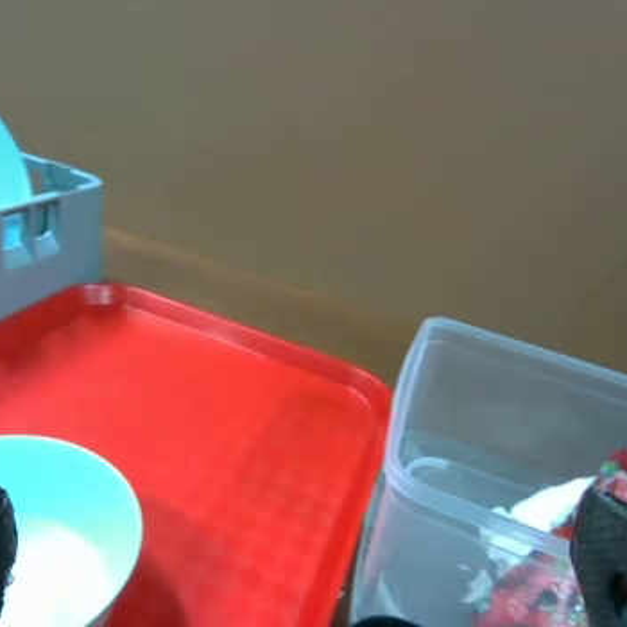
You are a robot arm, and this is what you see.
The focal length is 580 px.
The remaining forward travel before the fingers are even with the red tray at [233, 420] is 27 centimeters.
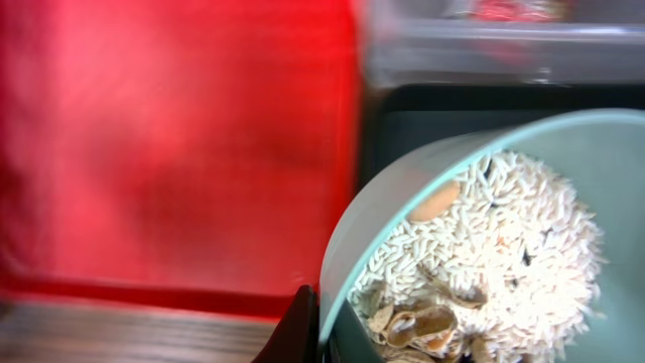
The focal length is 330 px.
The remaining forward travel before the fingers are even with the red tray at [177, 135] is 17 centimeters.
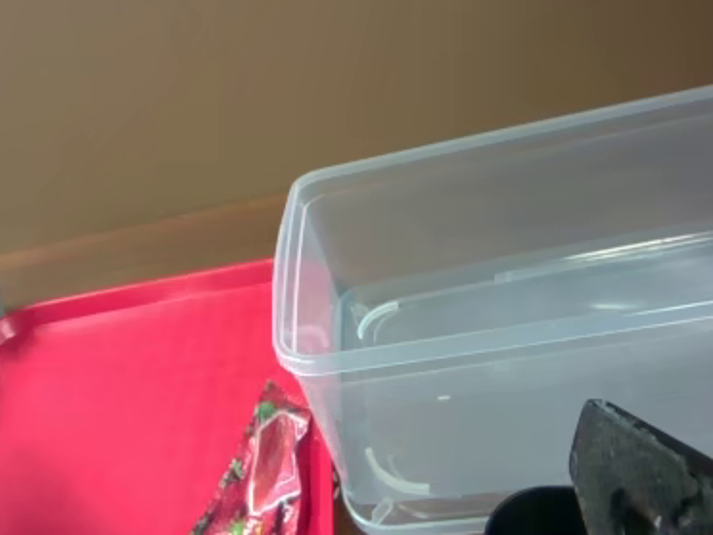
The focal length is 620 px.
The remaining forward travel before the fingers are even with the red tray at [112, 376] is 27 centimeters.
